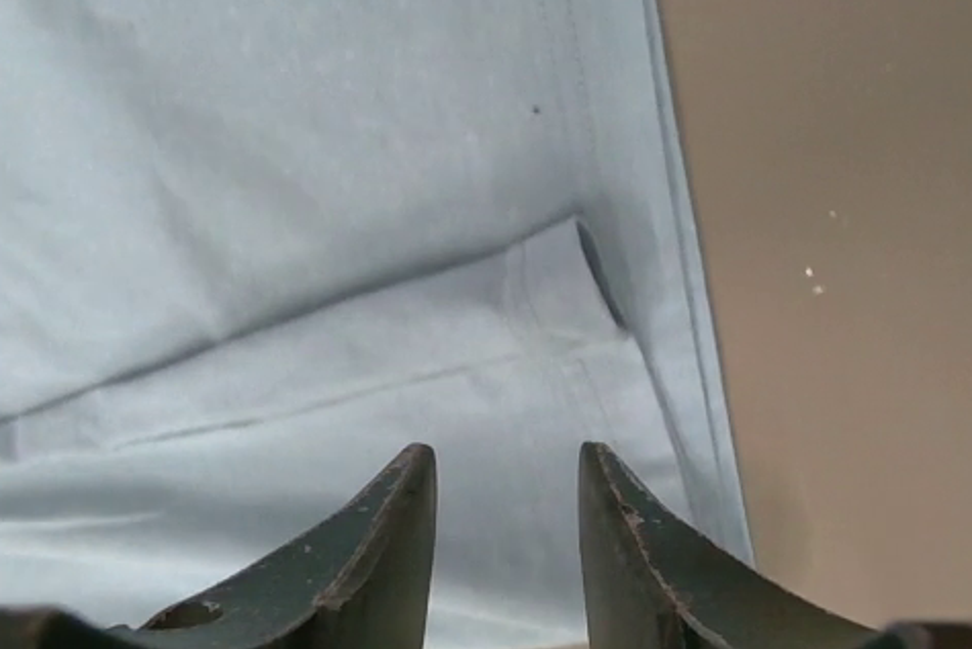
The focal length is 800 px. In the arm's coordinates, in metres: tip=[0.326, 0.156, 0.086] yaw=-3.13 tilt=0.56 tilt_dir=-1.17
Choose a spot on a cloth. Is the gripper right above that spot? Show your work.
Cloth: pixel (205, 97)
Going straight down, the gripper lands at: (571, 331)
Offset right in the picture: about -0.099 m
Offset up in the picture: about 0.058 m
Picture right, in the arm's axes = (cos(yaw), sin(yaw)) = (cos(-3.13), sin(-3.13)) = (-1.000, -0.012)
Picture up, in the arm's axes = (-sin(yaw), cos(yaw)) = (0.012, -1.000)
Move = offset right * picture right + offset up * picture up = -0.099 * (-1.000, -0.012) + 0.058 * (0.012, -1.000) = (0.100, -0.057) m
Target = tip + move = (0.326, 0.156) + (0.100, -0.057) = (0.426, 0.099) m
Length of the move = sqrt(0.100^2 + (-0.057)^2) = 0.115 m
Lined up (within 0.02 m)? 0.115 >= 0.02, so no
